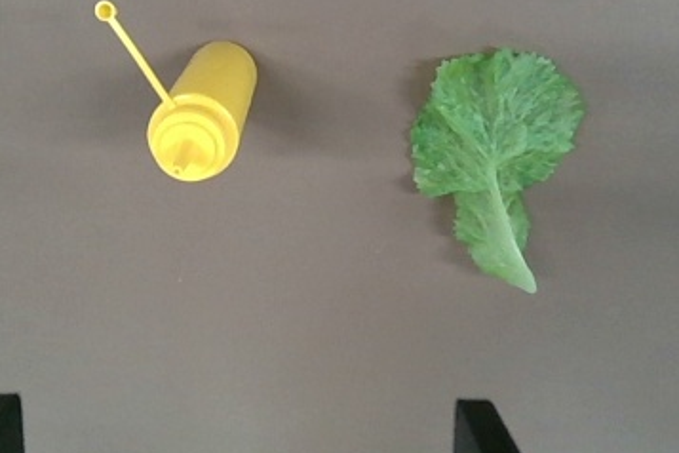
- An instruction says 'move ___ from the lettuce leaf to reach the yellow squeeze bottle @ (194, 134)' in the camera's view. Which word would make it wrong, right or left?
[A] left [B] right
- B
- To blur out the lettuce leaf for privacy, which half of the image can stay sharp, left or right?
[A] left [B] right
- A
